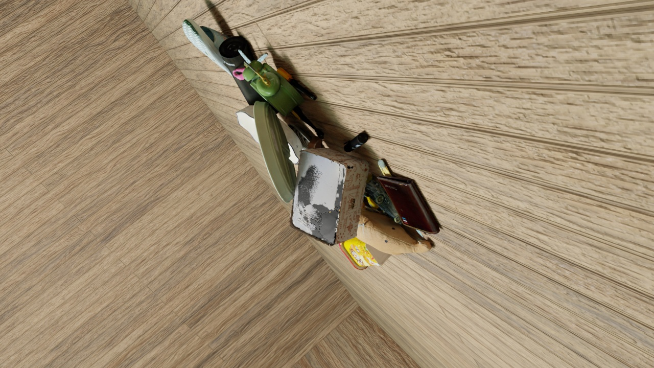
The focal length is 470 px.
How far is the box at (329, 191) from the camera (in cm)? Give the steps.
Opposite edges: (338, 151), (322, 242)
True size across the view: about 20.0 cm
Size in pixels = sqrt((338 - 322)^2 + (242 - 151)^2) = 92 px
Depth = focal length * true size / size in pixels = 470 * 20.0 / 92 = 102.2 cm
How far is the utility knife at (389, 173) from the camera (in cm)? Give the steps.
Opposite edges: (381, 158), (422, 237)
True size across the view: about 17.3 cm
Size in pixels = sqrt((422 - 381)^2 + (237 - 158)^2) = 89 px
Depth = focal length * true size / size in pixels = 470 * 17.3 / 89 = 91.4 cm
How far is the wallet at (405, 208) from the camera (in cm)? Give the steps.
Opposite edges: (377, 177), (439, 232)
True size across the view: about 15.3 cm
Size in pixels = sqrt((439 - 377)^2 + (232 - 177)^2) = 83 px
Depth = focal length * true size / size in pixels = 470 * 15.3 / 83 = 86.6 cm
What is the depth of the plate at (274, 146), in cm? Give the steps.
Opposite edges: (260, 101), (291, 201)
True size across the view: about 22.6 cm
Size in pixels = sqrt((291 - 260)^2 + (201 - 101)^2) = 105 px
Depth = focal length * true size / size in pixels = 470 * 22.6 / 105 = 101.2 cm
